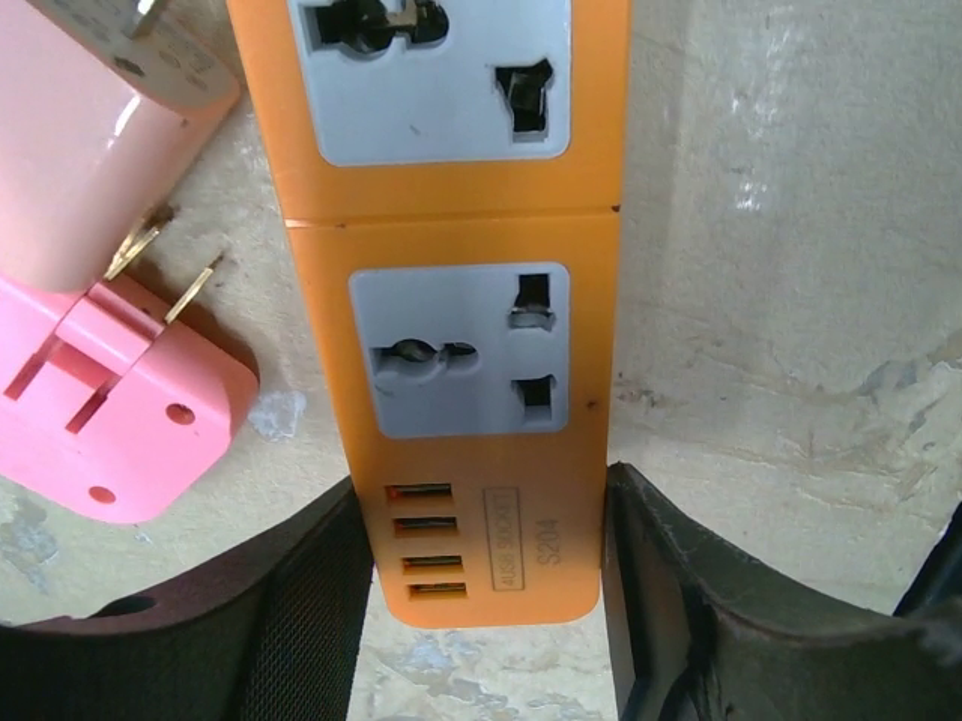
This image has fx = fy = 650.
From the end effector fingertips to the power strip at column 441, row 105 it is 88 millimeters.
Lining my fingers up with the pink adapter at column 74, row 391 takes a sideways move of 85 millimeters to the left.
